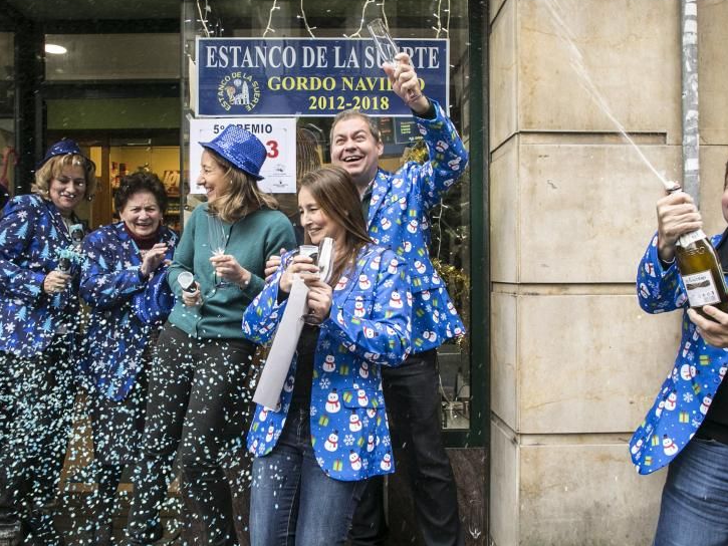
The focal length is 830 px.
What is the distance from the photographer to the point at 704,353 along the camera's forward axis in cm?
268

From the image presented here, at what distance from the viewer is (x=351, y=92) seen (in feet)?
16.3

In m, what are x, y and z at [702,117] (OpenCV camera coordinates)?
(1.61, -0.74, 3.94)

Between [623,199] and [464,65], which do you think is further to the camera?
[464,65]

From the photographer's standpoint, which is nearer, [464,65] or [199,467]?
[199,467]

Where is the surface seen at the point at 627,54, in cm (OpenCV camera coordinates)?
(124, -103, 391)

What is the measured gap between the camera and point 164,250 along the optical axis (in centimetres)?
417

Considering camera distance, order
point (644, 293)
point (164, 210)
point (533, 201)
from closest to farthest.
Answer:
point (644, 293) → point (533, 201) → point (164, 210)

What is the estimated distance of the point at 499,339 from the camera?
14.1 feet

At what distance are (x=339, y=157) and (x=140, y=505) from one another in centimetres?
201

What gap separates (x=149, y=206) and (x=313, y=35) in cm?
148

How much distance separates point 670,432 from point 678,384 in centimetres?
16

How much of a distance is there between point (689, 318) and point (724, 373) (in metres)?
0.22

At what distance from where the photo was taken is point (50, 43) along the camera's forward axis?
5928 mm

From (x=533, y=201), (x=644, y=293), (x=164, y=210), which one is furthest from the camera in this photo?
(x=164, y=210)

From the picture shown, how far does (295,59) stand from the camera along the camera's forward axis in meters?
4.99

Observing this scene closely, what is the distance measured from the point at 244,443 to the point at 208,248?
1017 millimetres

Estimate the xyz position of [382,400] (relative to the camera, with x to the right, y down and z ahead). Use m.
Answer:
(0.07, 0.47, 3.05)

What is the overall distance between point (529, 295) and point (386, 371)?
764 millimetres

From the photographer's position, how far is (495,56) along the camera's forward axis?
447 cm

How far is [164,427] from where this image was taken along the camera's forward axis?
160 inches

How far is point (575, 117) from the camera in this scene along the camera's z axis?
391cm
